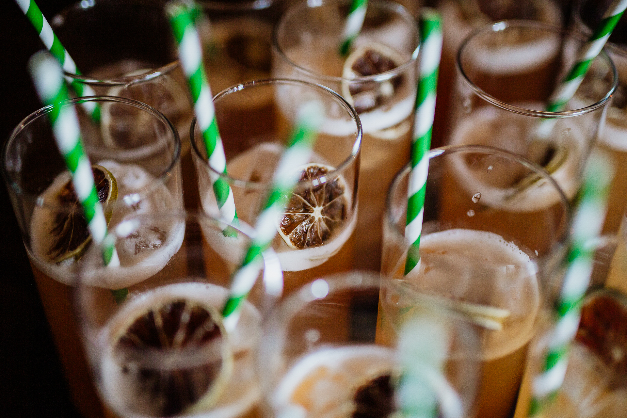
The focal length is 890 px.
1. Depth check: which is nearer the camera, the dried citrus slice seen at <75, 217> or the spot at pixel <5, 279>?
The dried citrus slice seen at <75, 217> is nearer.
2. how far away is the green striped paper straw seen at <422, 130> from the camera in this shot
Looks like 0.312 m.
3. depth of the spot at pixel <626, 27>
Its depth is about 0.440 m.
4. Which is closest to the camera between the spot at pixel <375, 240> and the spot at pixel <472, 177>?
The spot at pixel <472, 177> is closer to the camera.
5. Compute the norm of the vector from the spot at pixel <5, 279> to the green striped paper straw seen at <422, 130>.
0.192 m
